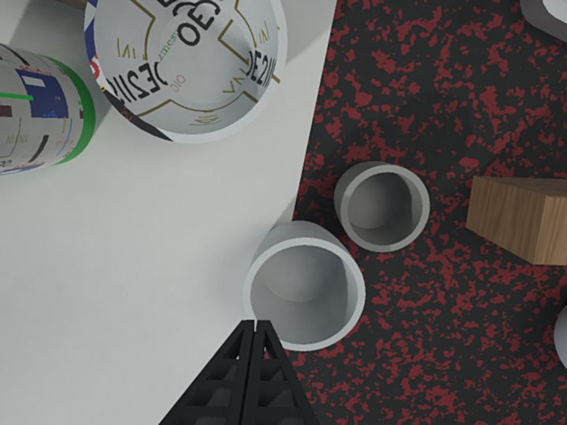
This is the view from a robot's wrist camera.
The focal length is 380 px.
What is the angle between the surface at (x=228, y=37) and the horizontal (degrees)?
0

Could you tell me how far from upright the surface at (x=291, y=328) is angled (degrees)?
3

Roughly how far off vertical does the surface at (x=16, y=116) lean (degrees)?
0

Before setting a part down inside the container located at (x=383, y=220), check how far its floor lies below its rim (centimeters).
3.2

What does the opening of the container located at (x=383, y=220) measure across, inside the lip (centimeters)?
4.1

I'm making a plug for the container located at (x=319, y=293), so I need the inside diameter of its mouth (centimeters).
5.7

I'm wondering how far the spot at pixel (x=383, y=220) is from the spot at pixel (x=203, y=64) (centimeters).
14.4

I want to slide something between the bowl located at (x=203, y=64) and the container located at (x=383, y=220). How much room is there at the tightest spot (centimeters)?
6.0

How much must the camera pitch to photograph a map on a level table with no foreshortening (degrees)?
13

